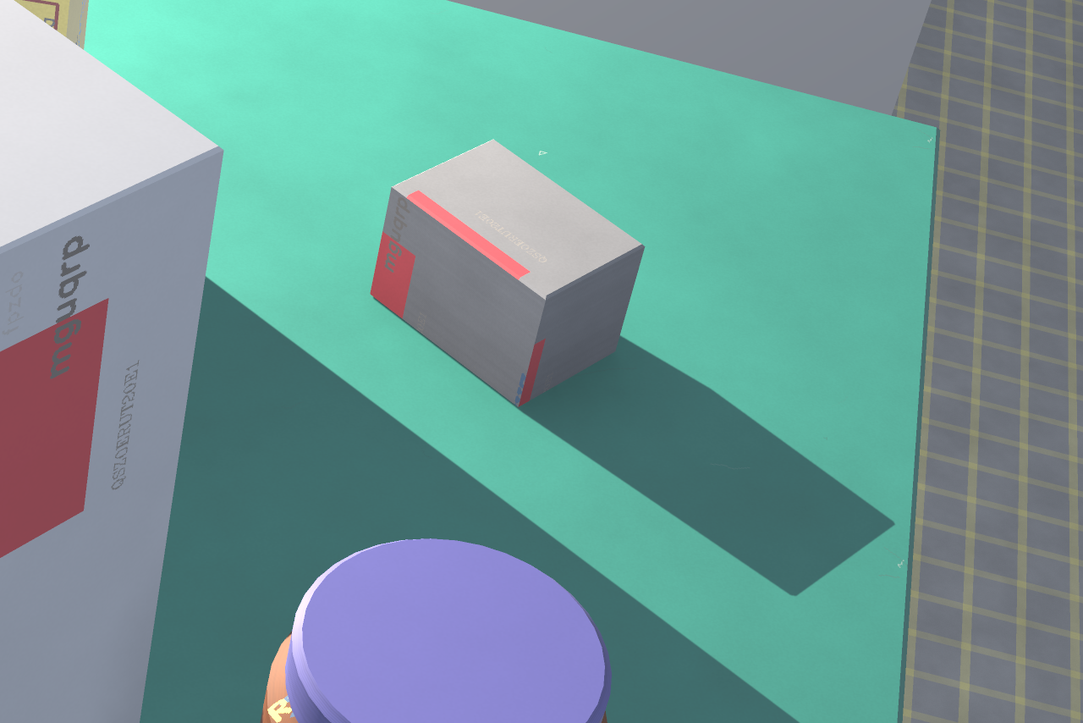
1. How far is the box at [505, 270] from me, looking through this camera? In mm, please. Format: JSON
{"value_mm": 760}
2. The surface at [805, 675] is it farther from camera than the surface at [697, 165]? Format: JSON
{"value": false}
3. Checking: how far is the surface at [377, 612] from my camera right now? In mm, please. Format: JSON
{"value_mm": 571}
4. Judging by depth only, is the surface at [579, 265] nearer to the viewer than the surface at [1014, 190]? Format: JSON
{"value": true}
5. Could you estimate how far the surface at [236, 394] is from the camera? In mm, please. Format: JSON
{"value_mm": 760}
